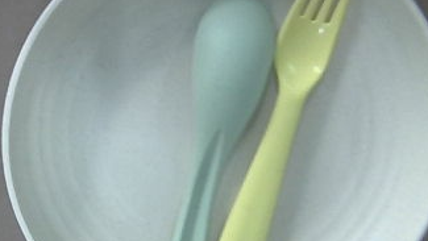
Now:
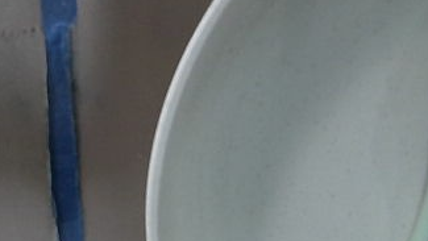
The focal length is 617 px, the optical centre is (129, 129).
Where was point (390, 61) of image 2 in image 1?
[164, 65]
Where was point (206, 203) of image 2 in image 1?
[54, 152]
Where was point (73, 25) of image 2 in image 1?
out of view
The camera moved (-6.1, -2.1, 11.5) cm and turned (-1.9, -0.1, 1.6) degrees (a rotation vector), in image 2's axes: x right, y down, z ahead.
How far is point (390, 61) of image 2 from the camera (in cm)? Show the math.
In image 1: (164, 65)
Lens distortion: small
Without the rotation = (164, 65) rotated by (1.9, 0.1, -1.6) degrees = (163, 43)
Shift in x = 163 − 390 = -227 px
Pixels from centre = 163 − 129 = 34 px
Depth = (focal length × move right − pixels from centre × move ahead) / shift = (617 × (-6.1) − 34 × 11.5) / (-227) = (-3763.7 − 391) / (-227) = -4154.7 / (-227) = 18.3 cm
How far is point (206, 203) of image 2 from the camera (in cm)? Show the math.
In image 1: (54, 152)
Lens distortion: small
Without the rotation = (54, 152) rotated by (1.9, 0.1, -1.6) degrees = (56, 134)
Shift in x = 56 − 206 = -150 px
Pixels from centre = 56 − 129 = -73 px
Depth = (focal length × move right − pixels from centre × move ahead) / shift = (617 × (-6.1) − (-73) × 11.5) / (-150) = (-3763.7 − (-839.5)) / (-150) = -2924.2 / (-150) = 19.5 cm
